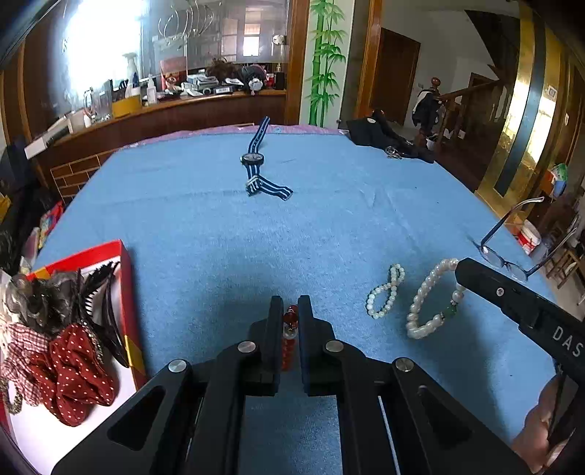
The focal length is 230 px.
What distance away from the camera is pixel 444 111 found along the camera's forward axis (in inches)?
81.53

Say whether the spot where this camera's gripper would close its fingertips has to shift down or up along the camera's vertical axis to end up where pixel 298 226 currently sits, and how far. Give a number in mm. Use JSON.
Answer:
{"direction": "up", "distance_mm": 57}

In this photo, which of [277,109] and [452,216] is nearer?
[452,216]

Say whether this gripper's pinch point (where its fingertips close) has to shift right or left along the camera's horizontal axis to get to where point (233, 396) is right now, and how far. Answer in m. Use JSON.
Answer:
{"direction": "left", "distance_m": 0.017}

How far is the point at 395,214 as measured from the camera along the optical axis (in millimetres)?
305

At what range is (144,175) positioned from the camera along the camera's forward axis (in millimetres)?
341

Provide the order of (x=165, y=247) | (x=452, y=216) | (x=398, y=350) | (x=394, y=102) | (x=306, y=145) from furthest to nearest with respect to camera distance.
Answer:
(x=394, y=102), (x=306, y=145), (x=452, y=216), (x=165, y=247), (x=398, y=350)

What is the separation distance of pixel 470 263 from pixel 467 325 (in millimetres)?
123

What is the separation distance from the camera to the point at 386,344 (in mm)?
170

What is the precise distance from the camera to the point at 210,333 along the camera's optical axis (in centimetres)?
16.7

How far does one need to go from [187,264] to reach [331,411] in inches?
7.53

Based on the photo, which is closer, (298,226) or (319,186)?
(298,226)

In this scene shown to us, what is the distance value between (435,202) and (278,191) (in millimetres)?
288

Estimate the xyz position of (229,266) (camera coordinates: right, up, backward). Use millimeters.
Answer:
(-62, -22, -219)

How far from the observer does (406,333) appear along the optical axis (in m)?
0.18

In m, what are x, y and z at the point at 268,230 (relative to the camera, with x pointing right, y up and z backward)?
(-0.026, 0.016, -0.260)

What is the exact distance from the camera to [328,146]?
477 millimetres

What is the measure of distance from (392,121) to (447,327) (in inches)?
188.71

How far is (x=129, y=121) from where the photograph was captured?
0.50 metres

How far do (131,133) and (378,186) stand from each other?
74.6cm

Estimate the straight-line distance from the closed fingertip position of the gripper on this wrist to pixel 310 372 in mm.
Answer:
62

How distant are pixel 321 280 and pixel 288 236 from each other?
0.219ft

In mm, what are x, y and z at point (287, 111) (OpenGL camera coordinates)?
(-12, 442, -653)

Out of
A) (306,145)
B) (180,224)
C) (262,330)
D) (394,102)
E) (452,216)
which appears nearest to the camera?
(262,330)

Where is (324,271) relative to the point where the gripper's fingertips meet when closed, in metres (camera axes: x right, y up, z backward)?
(0.034, 0.008, -0.093)

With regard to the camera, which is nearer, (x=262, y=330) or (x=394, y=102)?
(x=262, y=330)

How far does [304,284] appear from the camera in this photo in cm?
21.2
